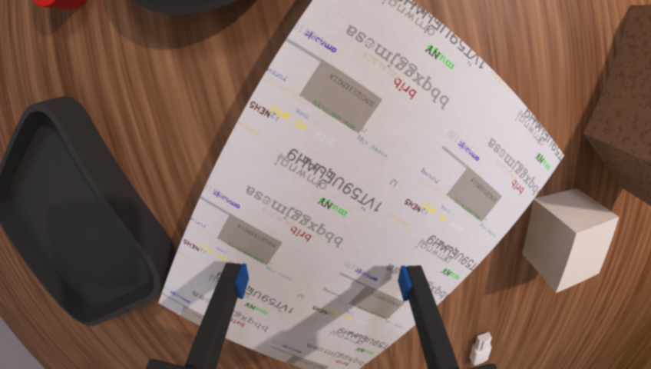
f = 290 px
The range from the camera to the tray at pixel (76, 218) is 15.4 cm.
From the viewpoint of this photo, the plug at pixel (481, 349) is 19.9 cm away.
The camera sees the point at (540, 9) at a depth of 10.9 cm.
